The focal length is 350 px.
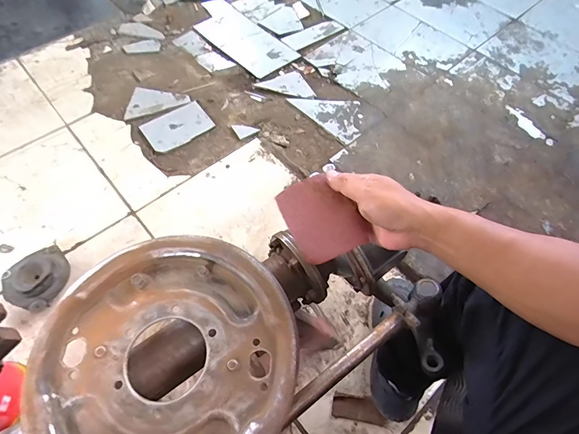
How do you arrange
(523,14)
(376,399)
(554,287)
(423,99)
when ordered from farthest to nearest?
(523,14), (423,99), (376,399), (554,287)

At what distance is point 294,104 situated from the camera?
111.8cm

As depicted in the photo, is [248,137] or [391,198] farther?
[248,137]

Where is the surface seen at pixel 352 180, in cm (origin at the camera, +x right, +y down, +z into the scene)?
(7.1, -4.1, 39.2)

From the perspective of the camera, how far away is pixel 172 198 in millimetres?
974

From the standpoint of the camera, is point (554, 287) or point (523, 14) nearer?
point (554, 287)

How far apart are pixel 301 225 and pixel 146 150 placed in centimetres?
78.7

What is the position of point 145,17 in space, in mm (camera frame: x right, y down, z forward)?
(-526, -736, 1361)

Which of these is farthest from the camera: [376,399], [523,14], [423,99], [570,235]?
[523,14]

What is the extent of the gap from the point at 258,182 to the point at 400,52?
0.730m

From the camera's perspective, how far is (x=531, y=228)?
855 millimetres

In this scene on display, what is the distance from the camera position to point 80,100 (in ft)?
3.795

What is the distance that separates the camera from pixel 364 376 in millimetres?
728

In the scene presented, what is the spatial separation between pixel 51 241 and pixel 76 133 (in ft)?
1.148

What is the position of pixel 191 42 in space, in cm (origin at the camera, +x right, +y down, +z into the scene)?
(-34.2, -62.2, 129.6)

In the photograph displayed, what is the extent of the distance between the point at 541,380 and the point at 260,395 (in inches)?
12.03

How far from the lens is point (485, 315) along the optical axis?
15.35 inches

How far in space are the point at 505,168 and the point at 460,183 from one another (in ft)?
0.493

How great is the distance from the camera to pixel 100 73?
1.216 m

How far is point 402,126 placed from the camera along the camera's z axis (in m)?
1.053

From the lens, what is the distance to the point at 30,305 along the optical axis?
807 millimetres

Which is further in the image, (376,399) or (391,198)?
(376,399)

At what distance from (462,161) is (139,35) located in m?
1.177
